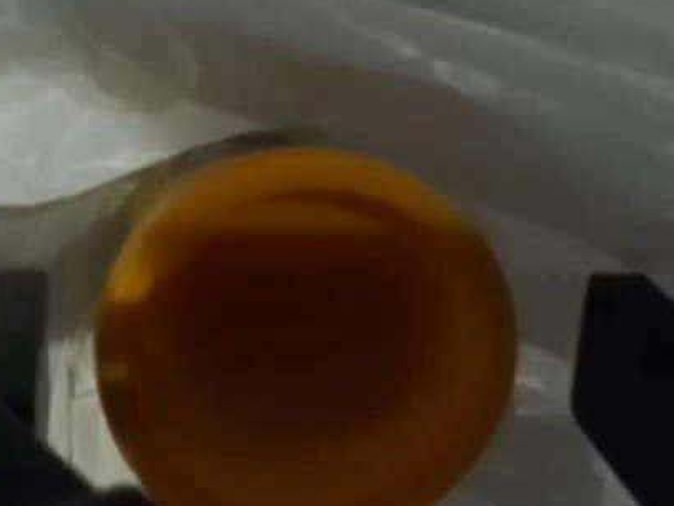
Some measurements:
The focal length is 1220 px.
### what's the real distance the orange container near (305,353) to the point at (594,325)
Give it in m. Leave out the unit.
0.039

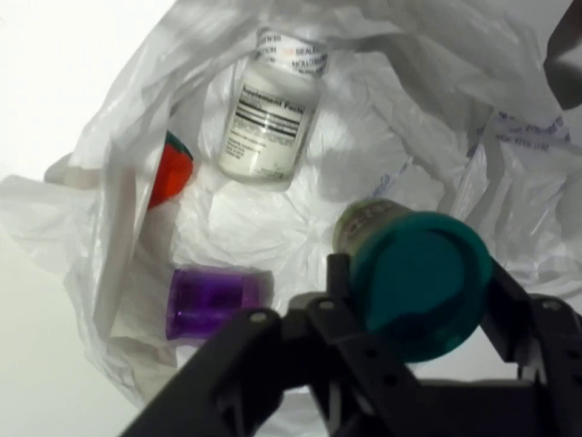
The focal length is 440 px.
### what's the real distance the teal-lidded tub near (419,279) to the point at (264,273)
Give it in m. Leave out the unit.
0.187

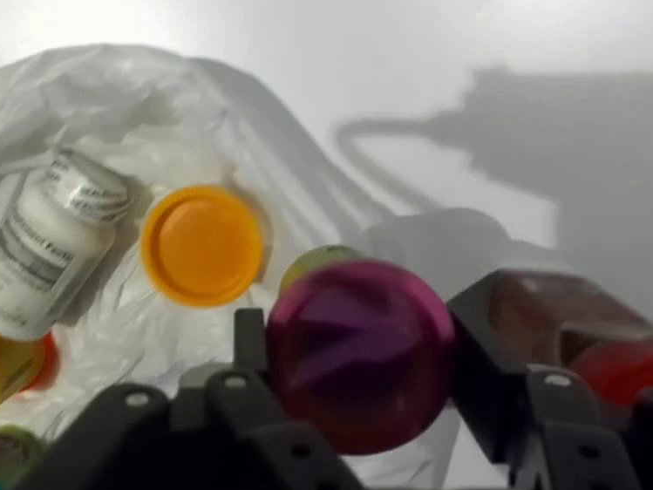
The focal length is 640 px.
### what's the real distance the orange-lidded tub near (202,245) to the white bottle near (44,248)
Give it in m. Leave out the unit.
0.071

